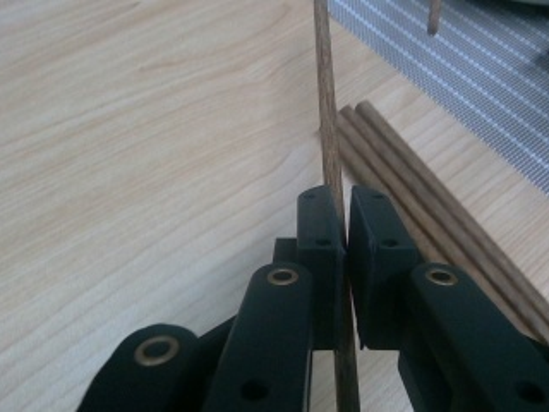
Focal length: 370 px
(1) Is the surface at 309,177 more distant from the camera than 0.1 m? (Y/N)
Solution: Y
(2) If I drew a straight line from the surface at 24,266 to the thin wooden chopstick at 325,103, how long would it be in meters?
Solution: 0.137 m
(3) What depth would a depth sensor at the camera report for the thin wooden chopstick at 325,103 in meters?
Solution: 0.132 m
